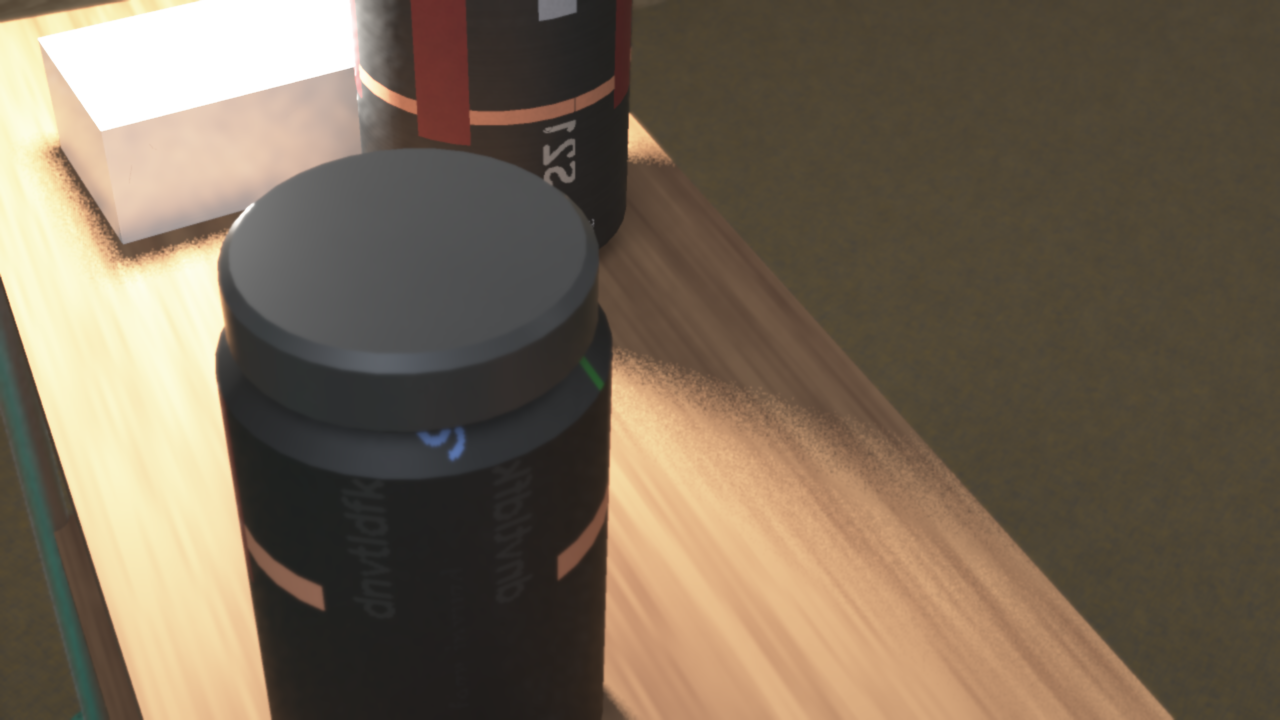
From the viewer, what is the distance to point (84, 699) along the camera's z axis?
0.732 metres

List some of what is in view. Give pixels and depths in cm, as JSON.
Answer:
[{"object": "block", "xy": [202, 106], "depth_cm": 44.5}]

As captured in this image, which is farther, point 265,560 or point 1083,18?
point 1083,18

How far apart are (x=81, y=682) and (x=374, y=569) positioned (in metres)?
0.512

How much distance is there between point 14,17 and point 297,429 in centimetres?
240.7

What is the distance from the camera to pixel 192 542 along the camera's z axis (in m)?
0.371

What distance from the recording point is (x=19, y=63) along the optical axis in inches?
20.79

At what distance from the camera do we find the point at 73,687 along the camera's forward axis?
1.843 m

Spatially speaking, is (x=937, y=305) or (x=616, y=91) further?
(x=937, y=305)

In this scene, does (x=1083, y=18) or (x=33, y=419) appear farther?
(x=1083, y=18)

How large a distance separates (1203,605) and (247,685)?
5.973ft

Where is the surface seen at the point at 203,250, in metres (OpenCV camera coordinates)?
(-0.116, -0.029, 0.455)

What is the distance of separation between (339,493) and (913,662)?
0.479ft

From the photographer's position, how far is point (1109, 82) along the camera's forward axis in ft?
9.653

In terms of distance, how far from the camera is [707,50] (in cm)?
298.5

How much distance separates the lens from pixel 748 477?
0.392 meters

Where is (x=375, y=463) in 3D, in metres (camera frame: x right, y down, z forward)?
(-0.039, 0.015, 0.251)

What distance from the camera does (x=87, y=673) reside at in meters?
0.721
